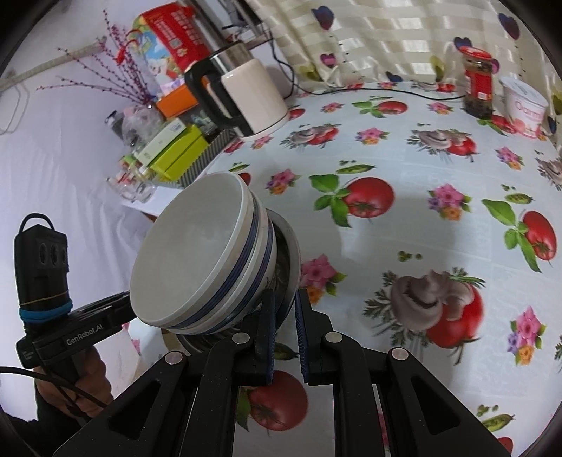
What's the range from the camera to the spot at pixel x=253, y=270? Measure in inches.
4.0 in
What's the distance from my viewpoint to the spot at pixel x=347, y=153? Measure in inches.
12.1 in
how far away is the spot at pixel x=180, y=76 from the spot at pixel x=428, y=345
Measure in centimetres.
77.1 cm
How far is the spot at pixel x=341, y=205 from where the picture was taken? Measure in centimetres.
26.0 cm
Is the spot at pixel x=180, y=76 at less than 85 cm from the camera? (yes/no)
yes
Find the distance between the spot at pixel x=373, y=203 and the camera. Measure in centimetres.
23.9 cm
